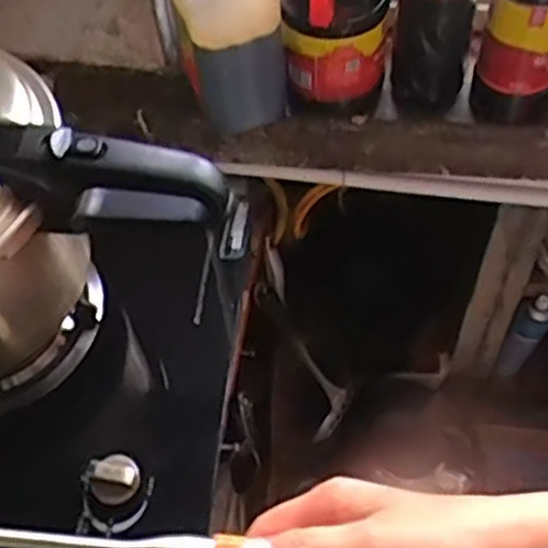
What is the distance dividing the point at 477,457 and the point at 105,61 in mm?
975

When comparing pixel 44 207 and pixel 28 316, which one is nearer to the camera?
pixel 44 207

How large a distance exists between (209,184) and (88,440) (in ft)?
1.563

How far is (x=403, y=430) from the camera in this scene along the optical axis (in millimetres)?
1416

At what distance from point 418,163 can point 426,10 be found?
0.607ft

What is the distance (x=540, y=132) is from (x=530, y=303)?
524 mm

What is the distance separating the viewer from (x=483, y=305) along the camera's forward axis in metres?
1.273

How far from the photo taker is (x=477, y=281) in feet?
3.994

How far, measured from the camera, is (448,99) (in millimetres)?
792

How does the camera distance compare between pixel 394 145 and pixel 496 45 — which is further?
pixel 394 145

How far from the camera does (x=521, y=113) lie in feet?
2.576

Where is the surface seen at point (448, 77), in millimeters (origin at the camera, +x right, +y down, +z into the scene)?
(176, -199, 769)

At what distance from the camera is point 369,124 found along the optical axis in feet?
2.704

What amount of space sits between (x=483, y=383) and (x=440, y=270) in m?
0.316

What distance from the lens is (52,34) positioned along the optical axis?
83.8 centimetres

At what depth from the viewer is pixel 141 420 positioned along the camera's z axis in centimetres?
90.0

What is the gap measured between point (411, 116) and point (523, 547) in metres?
0.548

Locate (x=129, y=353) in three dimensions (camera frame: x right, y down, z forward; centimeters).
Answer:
(-16.1, 8.9, 87.6)

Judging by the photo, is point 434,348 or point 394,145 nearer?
point 394,145

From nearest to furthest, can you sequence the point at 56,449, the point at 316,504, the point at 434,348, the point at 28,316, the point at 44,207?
1. the point at 316,504
2. the point at 44,207
3. the point at 28,316
4. the point at 56,449
5. the point at 434,348

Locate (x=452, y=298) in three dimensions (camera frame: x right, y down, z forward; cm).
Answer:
(29.1, 4.0, 125.6)

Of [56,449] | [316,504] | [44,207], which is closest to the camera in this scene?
[316,504]

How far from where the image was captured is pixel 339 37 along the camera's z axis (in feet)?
2.372
